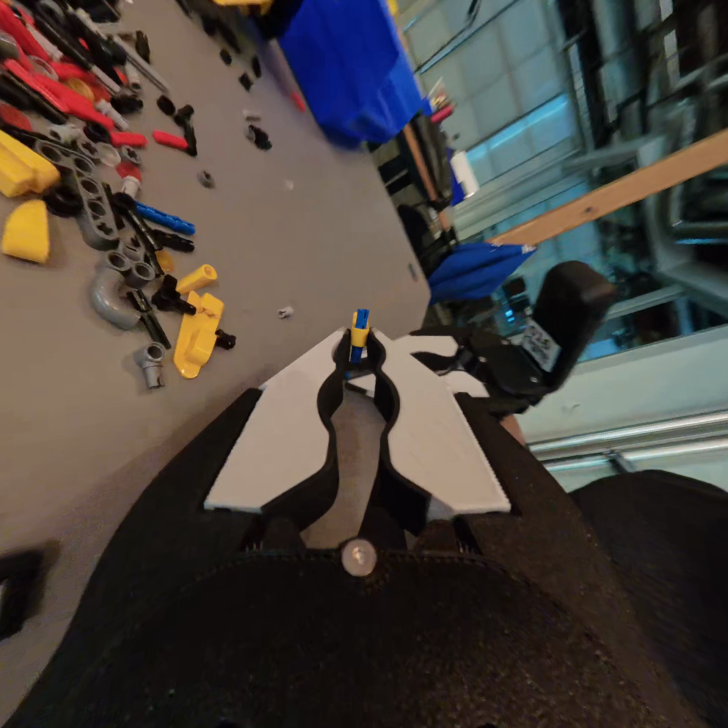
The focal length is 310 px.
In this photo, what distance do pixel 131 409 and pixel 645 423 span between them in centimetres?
342.3

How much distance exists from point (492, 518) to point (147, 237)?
151 mm

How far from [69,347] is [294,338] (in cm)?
10.7

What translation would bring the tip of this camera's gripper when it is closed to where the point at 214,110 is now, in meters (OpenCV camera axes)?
(-0.093, -0.142, 0.036)

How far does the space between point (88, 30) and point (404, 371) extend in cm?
18.7

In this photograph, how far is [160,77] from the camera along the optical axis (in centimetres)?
15.4

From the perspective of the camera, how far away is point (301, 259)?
224mm

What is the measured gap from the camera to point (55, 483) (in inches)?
3.24

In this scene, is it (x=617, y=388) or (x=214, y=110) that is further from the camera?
(x=617, y=388)

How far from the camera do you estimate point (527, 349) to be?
0.864 feet

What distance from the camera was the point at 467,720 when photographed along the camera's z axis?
0.121ft

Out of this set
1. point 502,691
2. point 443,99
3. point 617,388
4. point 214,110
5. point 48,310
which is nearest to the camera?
point 502,691

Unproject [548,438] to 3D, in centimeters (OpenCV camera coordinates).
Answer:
(173.4, 70.4, 287.1)

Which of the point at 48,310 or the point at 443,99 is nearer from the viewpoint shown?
the point at 48,310

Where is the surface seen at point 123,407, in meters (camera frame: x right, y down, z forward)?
(-0.080, 0.014, 0.101)

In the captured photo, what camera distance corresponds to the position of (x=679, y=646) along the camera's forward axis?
0.495 feet

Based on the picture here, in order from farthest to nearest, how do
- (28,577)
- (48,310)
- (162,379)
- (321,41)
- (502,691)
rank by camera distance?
(321,41), (162,379), (48,310), (28,577), (502,691)

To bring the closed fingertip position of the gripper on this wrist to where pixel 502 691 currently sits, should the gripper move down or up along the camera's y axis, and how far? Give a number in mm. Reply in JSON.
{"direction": "down", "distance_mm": 56}

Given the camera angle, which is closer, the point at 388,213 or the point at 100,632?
the point at 100,632

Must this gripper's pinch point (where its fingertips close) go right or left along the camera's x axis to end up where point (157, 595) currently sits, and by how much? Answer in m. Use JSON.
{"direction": "left", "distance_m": 0.034}

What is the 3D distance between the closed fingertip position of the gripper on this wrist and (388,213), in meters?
0.419

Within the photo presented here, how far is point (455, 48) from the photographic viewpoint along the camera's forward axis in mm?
4839

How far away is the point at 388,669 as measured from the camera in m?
0.041

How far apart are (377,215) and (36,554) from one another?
0.457 meters

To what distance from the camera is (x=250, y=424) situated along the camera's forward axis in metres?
0.083

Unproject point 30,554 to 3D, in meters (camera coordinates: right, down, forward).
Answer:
(-0.078, 0.045, 0.072)

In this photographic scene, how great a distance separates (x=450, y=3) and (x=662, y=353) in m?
5.716
